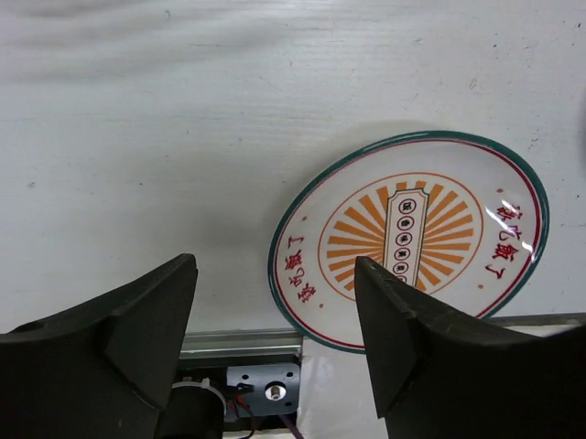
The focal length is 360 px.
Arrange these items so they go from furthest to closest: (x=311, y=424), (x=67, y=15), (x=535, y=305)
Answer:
1. (x=311, y=424)
2. (x=535, y=305)
3. (x=67, y=15)

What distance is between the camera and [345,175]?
0.254 meters

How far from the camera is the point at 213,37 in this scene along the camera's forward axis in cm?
20.9

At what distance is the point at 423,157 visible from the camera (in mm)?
254

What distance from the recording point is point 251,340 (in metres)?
0.314

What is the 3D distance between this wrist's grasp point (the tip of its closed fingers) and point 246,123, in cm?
11.8

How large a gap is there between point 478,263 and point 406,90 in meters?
0.162

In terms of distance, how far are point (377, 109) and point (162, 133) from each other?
0.462ft

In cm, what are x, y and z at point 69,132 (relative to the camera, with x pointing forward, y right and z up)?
(22.4, -13.6, 5.7)

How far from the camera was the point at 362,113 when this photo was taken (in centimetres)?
23.6

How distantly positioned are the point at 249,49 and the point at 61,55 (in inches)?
4.26

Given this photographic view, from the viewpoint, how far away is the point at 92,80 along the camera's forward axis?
21.2cm

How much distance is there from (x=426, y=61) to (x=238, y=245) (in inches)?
7.01

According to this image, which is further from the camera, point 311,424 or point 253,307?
point 311,424

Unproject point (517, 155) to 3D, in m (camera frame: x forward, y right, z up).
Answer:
(0.260, 0.170, 0.049)

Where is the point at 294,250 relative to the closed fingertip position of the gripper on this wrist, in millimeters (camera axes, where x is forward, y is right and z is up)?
(127, 12, -4)

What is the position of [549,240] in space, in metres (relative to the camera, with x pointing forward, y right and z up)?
(0.298, 0.221, -0.014)

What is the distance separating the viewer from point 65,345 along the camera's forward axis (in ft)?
0.215

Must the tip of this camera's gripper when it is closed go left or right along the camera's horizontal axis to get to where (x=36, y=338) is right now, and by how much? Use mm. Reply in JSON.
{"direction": "left", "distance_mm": 38}

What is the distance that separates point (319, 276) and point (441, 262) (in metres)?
0.103

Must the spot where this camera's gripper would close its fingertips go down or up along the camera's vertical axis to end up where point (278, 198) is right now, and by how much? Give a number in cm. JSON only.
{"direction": "up", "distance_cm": 3.5}

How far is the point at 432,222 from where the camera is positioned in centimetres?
27.7

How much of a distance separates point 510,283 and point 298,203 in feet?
0.685

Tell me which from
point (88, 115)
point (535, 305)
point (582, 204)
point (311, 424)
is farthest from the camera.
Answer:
point (311, 424)

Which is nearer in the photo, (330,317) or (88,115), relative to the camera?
(88,115)

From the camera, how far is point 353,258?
0.285 m

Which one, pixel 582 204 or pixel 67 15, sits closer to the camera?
pixel 67 15
